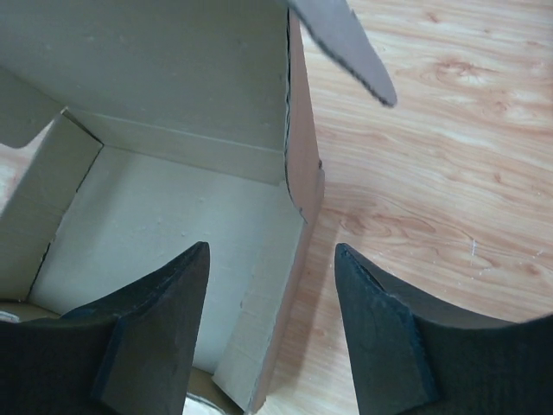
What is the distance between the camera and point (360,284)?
0.103 meters
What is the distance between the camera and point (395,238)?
0.298 meters
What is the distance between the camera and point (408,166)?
0.318 meters
